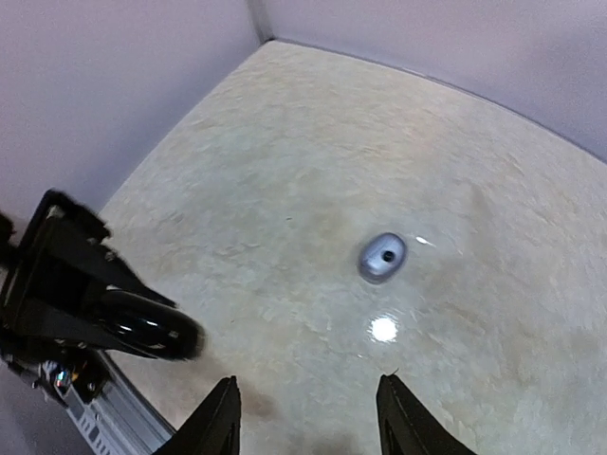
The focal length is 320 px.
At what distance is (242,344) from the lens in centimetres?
38.0

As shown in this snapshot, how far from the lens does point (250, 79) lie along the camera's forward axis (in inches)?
24.67

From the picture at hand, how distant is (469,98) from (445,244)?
0.995ft

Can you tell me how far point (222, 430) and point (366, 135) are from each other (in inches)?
19.17

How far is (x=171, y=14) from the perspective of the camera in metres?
0.501

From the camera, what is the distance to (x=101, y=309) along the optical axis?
12.7 cm

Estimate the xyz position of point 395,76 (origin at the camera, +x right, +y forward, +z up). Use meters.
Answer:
(0.175, 0.559, 0.287)

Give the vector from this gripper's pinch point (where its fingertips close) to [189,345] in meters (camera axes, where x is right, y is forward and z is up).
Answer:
(-0.050, 0.031, 0.002)

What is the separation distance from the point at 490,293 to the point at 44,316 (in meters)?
0.434

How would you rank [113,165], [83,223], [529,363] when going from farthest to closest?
[113,165], [529,363], [83,223]

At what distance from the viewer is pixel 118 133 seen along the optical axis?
538 mm

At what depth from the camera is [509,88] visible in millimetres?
461

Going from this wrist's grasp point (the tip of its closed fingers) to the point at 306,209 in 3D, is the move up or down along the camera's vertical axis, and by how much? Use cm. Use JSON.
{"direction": "up", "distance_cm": 7.7}

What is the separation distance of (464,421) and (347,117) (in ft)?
1.581

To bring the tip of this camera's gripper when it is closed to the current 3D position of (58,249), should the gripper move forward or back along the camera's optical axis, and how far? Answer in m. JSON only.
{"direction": "forward", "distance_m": 0.047}

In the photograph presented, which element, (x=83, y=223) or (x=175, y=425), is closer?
(x=83, y=223)

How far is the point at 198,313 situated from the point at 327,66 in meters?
0.518

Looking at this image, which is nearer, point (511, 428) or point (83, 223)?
point (83, 223)

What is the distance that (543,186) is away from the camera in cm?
40.2

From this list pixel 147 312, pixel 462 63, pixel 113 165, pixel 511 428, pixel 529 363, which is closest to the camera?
pixel 147 312

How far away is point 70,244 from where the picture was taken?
0.143 metres

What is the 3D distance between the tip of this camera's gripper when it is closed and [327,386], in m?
0.281

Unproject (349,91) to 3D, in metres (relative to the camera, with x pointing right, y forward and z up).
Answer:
(0.082, 0.556, 0.247)

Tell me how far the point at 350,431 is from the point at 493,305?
0.747 ft

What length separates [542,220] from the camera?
380mm

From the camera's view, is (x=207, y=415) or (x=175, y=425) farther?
(x=175, y=425)

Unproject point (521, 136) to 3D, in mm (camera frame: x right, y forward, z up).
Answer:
(367, 450, 153)
